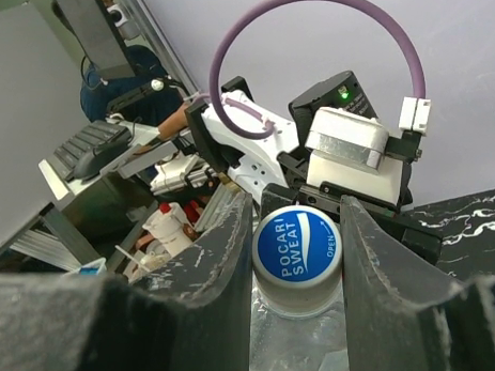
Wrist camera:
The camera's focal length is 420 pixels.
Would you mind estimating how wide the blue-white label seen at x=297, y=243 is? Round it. 1 in.
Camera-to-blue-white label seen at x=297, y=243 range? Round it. 5 in.
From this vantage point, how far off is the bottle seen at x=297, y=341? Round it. 6 in.
